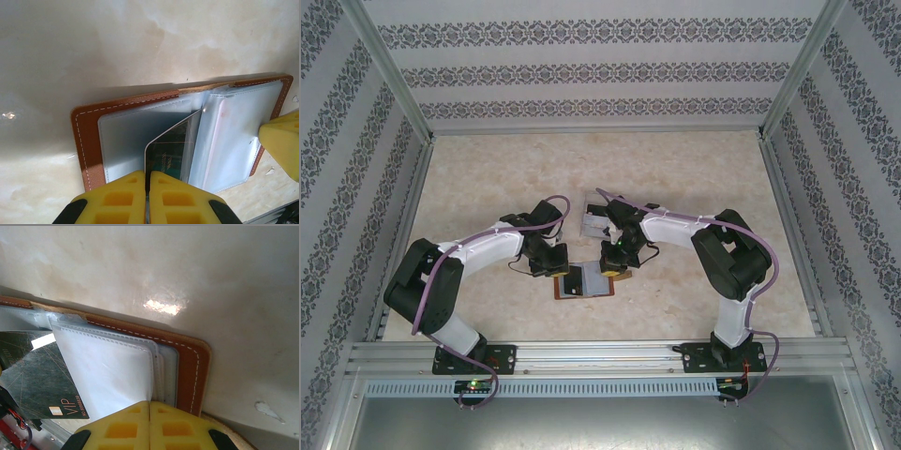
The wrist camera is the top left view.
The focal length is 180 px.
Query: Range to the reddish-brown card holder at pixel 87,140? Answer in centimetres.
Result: Its depth is about 9 cm.
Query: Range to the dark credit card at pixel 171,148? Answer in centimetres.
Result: Its depth is about 11 cm.
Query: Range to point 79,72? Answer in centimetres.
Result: Its depth is about 8 cm.
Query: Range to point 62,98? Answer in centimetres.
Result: Its depth is about 8 cm.
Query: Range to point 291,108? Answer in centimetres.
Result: Its depth is about 16 cm.
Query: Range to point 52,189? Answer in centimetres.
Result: Its depth is about 11 cm.
